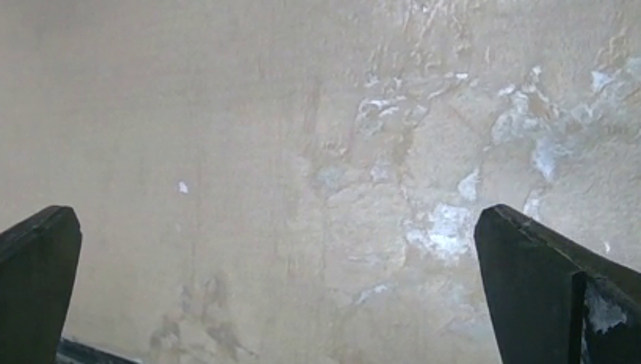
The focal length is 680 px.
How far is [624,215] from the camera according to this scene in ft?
0.61

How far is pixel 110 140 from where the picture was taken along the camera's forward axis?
322 mm

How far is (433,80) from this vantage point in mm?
211

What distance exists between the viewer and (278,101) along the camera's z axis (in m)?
0.25

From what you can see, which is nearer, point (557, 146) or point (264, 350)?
point (557, 146)

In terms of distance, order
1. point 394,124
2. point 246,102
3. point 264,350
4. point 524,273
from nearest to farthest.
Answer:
1. point 524,273
2. point 394,124
3. point 246,102
4. point 264,350

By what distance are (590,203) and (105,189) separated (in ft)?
0.76

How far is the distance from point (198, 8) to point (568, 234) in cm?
16.0

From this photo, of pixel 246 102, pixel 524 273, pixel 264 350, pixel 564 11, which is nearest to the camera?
pixel 524 273

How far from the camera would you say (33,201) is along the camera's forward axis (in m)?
0.38

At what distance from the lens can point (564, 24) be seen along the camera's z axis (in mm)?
183

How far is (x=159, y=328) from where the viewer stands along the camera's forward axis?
33.6 cm

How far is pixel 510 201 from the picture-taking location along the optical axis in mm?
206

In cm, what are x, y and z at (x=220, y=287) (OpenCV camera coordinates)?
(-4.4, 4.6, 29.9)

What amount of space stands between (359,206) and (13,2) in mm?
230

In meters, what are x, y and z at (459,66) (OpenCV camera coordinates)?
(0.041, -0.035, 0.205)

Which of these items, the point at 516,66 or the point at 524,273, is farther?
the point at 516,66

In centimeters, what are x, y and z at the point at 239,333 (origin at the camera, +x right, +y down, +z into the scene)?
(-3.6, 6.6, 29.8)

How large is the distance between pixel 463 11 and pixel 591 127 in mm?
49

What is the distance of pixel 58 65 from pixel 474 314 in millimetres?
235

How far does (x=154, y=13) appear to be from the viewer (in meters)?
0.28

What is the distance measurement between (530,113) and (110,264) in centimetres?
23.6

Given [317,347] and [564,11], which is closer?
[564,11]
